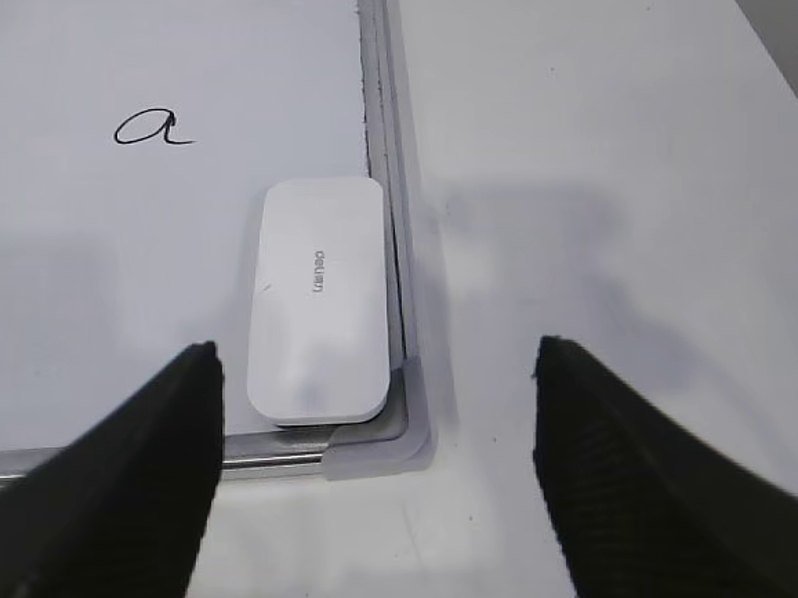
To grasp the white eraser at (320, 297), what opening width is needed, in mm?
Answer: Roughly 63 mm.
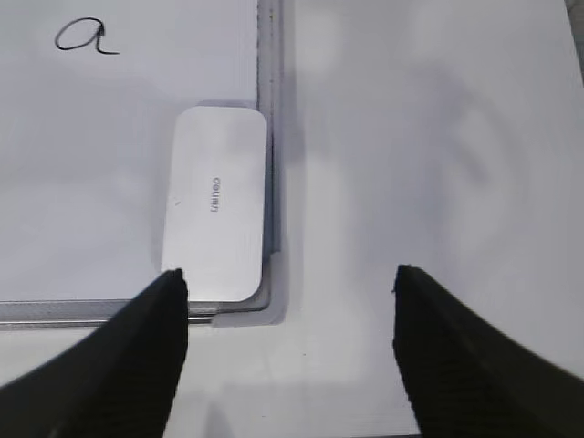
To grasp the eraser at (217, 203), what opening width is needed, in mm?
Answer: Roughly 64 mm.
